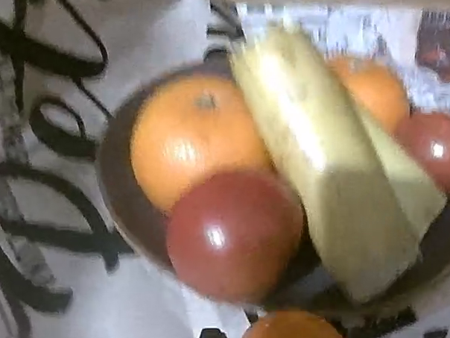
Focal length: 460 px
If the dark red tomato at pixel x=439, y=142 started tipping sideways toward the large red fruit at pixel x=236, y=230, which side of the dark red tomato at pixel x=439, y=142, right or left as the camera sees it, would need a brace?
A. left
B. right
A. left
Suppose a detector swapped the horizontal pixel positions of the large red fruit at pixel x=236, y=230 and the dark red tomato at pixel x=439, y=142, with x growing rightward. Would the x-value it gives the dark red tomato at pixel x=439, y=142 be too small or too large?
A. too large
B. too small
B. too small
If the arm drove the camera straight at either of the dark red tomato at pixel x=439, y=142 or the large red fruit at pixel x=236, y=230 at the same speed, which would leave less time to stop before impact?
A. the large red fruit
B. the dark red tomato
A. the large red fruit
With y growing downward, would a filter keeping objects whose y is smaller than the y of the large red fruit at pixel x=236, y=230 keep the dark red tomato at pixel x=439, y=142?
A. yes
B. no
A. yes
